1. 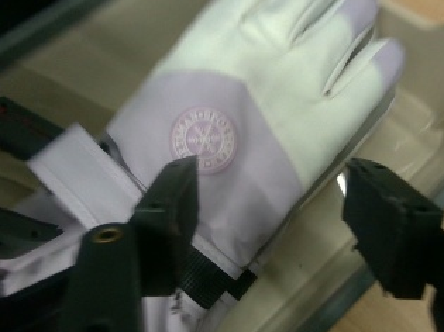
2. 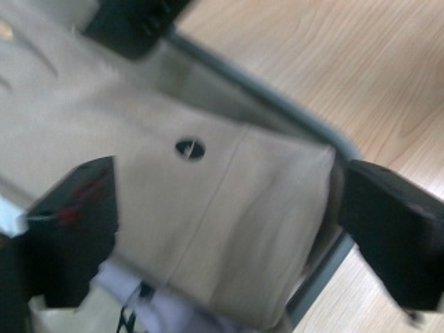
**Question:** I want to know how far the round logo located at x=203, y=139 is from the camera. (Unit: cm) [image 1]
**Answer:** The camera is 13.4 cm from the round logo located at x=203, y=139.

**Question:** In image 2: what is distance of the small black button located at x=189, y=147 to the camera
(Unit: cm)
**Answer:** Depth: 14.7 cm.

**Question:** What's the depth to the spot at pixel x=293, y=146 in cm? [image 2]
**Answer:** About 14.9 cm.

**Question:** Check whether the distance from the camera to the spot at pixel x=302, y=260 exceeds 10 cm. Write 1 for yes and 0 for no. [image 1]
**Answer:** 1

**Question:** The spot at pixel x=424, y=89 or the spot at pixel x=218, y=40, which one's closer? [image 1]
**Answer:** The spot at pixel x=218, y=40 is the nearer one.

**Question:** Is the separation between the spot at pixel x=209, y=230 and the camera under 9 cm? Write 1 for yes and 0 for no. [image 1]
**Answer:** 0

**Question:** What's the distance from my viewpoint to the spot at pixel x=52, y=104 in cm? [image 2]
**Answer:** I'd say 13.9 cm.

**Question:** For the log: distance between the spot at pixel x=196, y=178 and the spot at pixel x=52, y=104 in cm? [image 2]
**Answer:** Just about 7.8 cm.

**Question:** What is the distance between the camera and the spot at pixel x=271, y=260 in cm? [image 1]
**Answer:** It's about 17.7 cm away.

